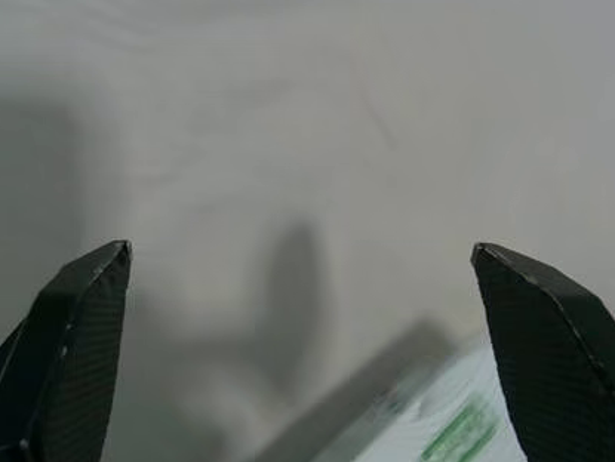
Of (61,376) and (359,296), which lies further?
(359,296)

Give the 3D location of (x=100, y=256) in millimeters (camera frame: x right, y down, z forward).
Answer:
(-36, 4, 101)

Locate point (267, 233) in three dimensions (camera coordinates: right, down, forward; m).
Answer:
(-0.013, 0.001, 0.191)

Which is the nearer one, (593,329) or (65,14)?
(593,329)

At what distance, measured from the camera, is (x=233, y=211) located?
0.19 metres

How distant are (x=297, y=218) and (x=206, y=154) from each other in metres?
0.04

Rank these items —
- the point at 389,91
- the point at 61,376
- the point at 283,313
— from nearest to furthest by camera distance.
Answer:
the point at 61,376 → the point at 283,313 → the point at 389,91

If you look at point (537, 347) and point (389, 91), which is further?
point (389, 91)

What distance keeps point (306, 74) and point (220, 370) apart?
11.1 centimetres

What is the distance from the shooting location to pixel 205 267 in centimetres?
18.0

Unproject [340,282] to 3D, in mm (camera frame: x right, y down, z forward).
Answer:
(10, 16, 193)

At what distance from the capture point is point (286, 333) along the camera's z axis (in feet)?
0.60

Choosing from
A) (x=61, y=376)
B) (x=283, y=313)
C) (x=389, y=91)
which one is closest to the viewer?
(x=61, y=376)

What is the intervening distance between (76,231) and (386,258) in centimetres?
9.8

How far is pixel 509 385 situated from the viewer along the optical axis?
100 mm

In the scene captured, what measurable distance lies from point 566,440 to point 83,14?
0.19 metres

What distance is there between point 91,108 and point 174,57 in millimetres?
36

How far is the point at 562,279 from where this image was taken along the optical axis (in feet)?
0.31

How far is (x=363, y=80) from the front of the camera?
0.23 metres

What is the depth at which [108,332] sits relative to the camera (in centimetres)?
9.4

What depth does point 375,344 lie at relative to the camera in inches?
7.50

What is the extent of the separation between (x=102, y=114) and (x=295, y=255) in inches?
3.00

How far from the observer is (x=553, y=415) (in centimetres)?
8.6
